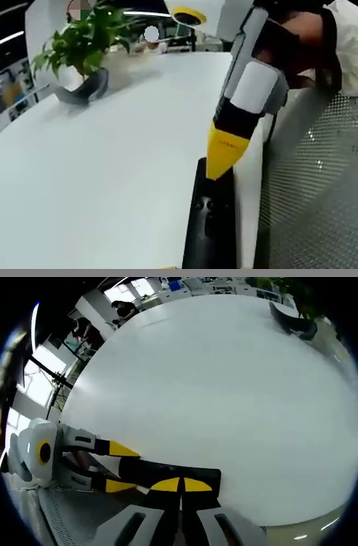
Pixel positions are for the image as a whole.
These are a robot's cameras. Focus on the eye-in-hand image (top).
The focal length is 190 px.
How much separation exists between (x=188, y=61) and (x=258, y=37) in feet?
2.866

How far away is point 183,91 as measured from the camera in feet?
1.470

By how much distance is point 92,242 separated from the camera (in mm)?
136

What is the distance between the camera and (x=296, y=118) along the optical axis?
0.602 ft

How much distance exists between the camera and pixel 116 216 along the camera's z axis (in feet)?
0.522

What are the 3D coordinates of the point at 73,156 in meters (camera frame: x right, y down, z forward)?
(-0.171, 0.025, 0.267)

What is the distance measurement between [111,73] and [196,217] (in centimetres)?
56.1

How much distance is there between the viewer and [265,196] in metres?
0.172

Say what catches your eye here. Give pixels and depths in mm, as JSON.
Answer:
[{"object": "potted plant", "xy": [84, 49], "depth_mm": 485}, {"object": "black remote control", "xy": [210, 244], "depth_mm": 110}, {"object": "white table", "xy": [77, 213], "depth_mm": 167}]

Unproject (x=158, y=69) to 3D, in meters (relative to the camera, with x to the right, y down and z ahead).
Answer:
(-0.098, -0.283, 0.776)

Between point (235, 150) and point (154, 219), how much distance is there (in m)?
0.093

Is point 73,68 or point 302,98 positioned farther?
point 73,68

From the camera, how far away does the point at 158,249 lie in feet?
0.414

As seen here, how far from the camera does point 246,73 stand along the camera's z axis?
9.6 centimetres

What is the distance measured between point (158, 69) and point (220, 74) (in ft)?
0.991

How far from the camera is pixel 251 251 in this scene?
0.366ft

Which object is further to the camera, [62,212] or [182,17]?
[62,212]

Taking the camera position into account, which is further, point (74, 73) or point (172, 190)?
point (74, 73)
